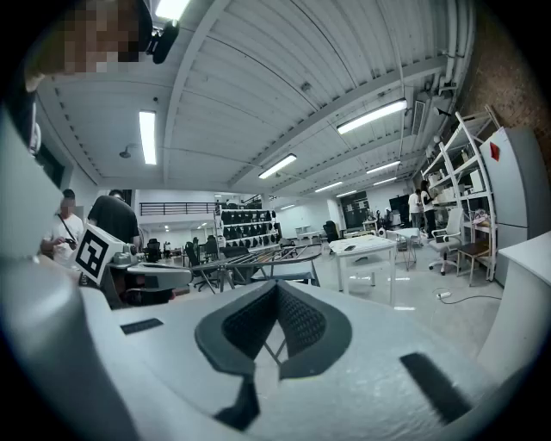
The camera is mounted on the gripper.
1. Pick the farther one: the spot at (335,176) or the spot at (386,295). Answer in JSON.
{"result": "spot at (335,176)"}
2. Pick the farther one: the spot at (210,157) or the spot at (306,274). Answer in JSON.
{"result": "spot at (210,157)"}
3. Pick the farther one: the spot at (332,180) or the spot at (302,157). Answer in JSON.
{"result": "spot at (332,180)"}
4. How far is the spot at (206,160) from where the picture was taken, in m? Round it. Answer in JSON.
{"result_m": 2.7}
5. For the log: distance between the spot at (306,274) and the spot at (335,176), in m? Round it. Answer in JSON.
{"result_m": 4.3}
